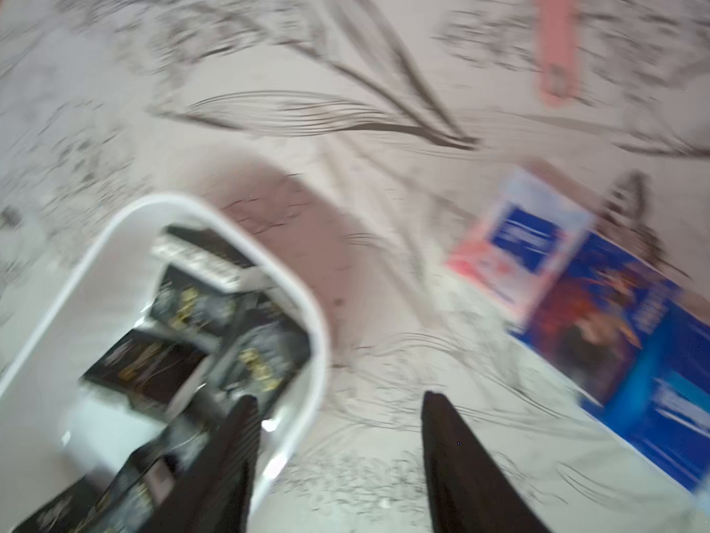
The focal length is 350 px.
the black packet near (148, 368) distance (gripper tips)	18.7 cm
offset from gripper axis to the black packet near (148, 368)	left 12.7 cm; down 9.5 cm
